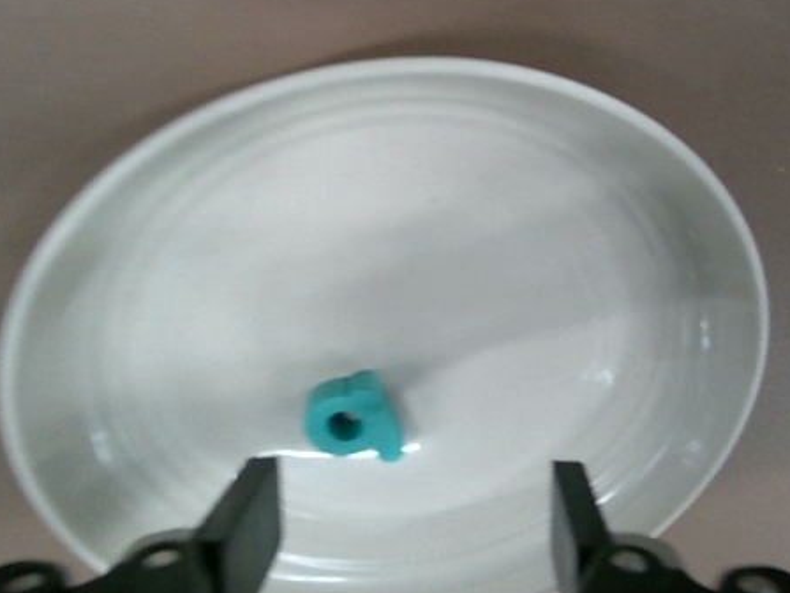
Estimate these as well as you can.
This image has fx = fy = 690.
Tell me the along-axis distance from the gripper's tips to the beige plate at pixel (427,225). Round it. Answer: About 2 centimetres
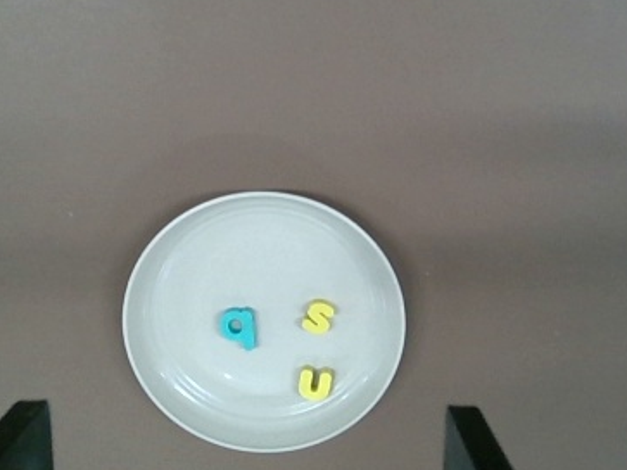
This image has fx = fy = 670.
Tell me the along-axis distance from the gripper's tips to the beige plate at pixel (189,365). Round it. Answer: About 32 centimetres
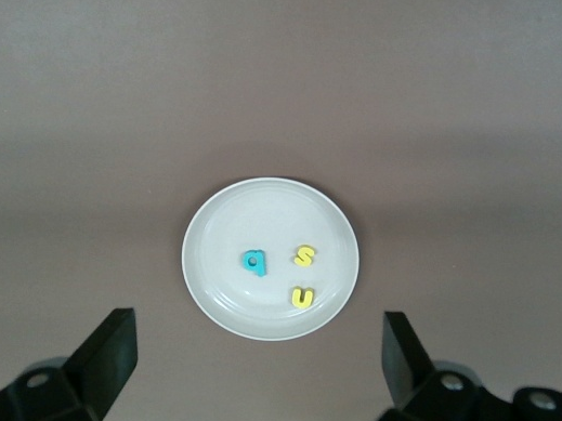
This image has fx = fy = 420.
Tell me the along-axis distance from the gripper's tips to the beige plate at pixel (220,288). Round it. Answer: About 32 centimetres
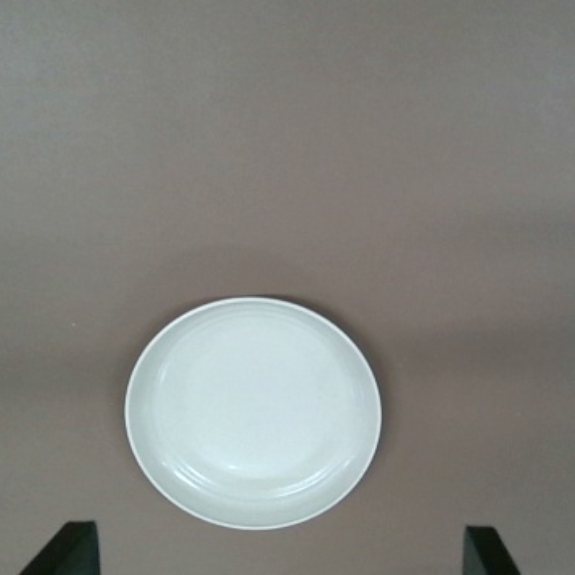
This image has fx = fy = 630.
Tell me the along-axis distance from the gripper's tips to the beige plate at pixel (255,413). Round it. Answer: About 34 centimetres
